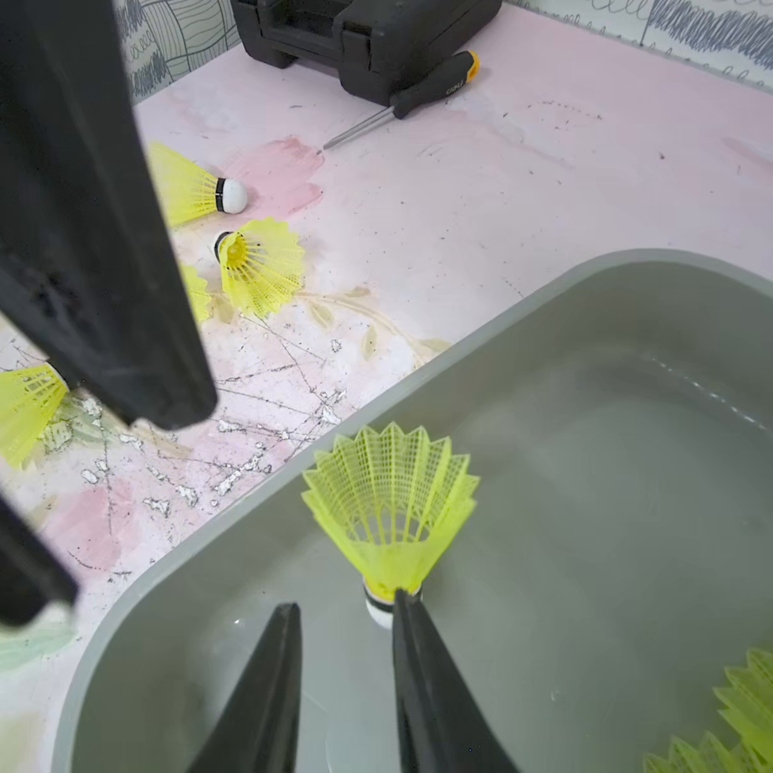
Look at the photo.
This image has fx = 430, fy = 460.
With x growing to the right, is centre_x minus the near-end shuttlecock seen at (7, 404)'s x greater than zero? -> yes
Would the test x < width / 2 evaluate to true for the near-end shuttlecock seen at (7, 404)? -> yes
